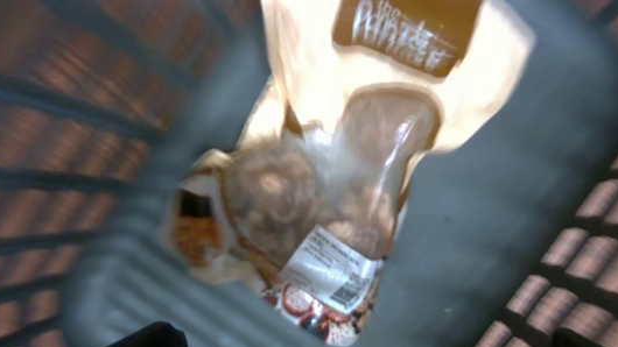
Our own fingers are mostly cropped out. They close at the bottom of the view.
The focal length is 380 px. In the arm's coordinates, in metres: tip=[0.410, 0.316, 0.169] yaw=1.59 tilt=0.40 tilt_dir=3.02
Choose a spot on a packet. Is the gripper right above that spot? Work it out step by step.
Packet: pixel (318, 170)
Where the gripper would land: (346, 248)
Offset right in the picture ≈ -0.017 m
Offset up in the picture ≈ 0.048 m
Picture right, in the arm's axes = (cos(yaw), sin(yaw)) = (cos(1.59), sin(1.59)) = (-0.019, 1.000)
Picture up, in the arm's axes = (-sin(yaw), cos(yaw)) = (-1.000, -0.019)
Move = offset right · picture right + offset up · picture up = -0.017 · (-0.019, 1.000) + 0.048 · (-1.000, -0.019) = (-0.048, -0.018) m
Goal = tip + move = (0.410, 0.316) + (-0.048, -0.018) = (0.362, 0.298) m
Distance to move = √((-0.048)² + (-0.018)²) = 0.051 m
Lined up (within 0.02 m)? 0.051 ≥ 0.02, so no
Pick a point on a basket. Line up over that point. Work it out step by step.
Basket: pixel (124, 93)
Where the gripper would land: (346, 248)
Offset right in the picture ≈ -0.107 m
Offset up in the picture ≈ 0.082 m
Picture right, in the arm's axes = (cos(yaw), sin(yaw)) = (cos(1.59), sin(1.59)) = (-0.019, 1.000)
Picture up, in the arm's axes = (-sin(yaw), cos(yaw)) = (-1.000, -0.019)
Move = offset right · picture right + offset up · picture up = -0.107 · (-0.019, 1.000) + 0.082 · (-1.000, -0.019) = (-0.080, -0.109) m
Goal = tip + move = (0.410, 0.316) + (-0.080, -0.109) = (0.330, 0.207) m
Distance to move = √((-0.080)² + (-0.109)²) = 0.135 m
Already lined up (within 0.02 m)? 0.135 ≥ 0.02, so no
